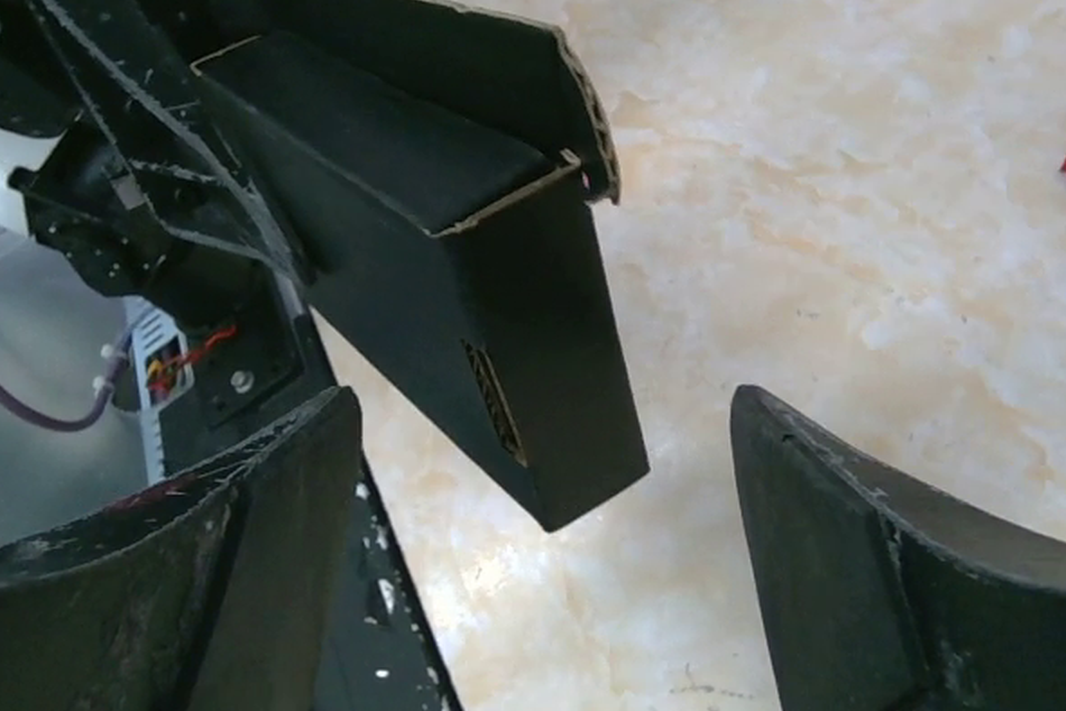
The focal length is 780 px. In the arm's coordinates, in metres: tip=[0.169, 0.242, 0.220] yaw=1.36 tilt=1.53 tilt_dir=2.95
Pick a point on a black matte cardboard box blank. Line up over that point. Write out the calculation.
Black matte cardboard box blank: at (404, 101)
Going straight down, the gripper lands at: (546, 405)
Error right in the image ≈ -0.016 m
Error up in the image ≈ 0.050 m
Image right, in the arm's axes = (cos(yaw), sin(yaw)) = (cos(1.36), sin(1.36)) = (0.209, 0.978)
Image up, in the arm's axes = (-sin(yaw), cos(yaw)) = (-0.978, 0.209)
Move = error right * image right + error up * image up = -0.016 * (0.209, 0.978) + 0.050 * (-0.978, 0.209) = (-0.052, -0.005) m
New position = tip + move = (0.169, 0.242) + (-0.052, -0.005) = (0.117, 0.237) m
Distance to move = sqrt((-0.052)^2 + (-0.005)^2) = 0.052 m
Lined up already (within 0.02 m)? 0.052 >= 0.02, so no
